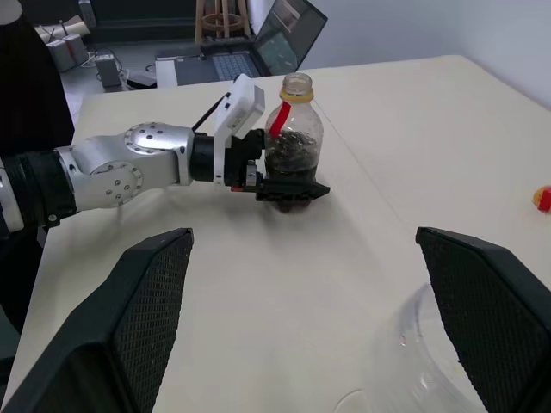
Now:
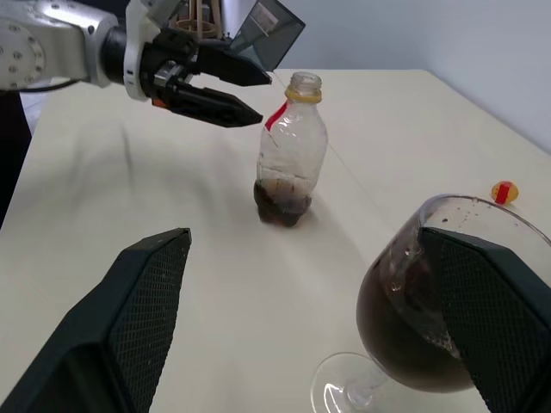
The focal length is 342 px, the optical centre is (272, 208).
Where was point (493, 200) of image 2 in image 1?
[536, 207]
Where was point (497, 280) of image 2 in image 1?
on the gripper
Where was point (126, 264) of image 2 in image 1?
on the gripper
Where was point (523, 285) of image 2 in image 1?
on the gripper
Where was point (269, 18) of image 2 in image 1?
[291, 13]
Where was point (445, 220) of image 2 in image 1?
hidden
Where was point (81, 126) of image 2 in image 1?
hidden
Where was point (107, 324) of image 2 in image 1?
on the gripper
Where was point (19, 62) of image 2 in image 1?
moved
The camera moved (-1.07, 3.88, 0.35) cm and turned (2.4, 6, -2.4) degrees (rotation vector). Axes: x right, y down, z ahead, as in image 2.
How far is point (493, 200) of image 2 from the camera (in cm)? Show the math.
Same point in image 1: (536, 207)
Lens distortion: small
Corrected for the turn = (536, 207) rotated by (-2.4, -6, 2.4) degrees = (483, 230)
Shift in y = 230 - 200 = 30 px
Pixels from centre = 230 - 208 = 22 px
Depth = (focal length * move down - pixels from centre * move ahead) / shift = (342 * 3.88 - 22 * 0.35) / 30 = (1326.96 - 7.7) / 30 = 1319.26 / 30 = 44.0 cm
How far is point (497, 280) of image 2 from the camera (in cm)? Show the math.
Same point in image 1: it moves with the camera, so can't triangulate
Depth ≈ 7.0 cm
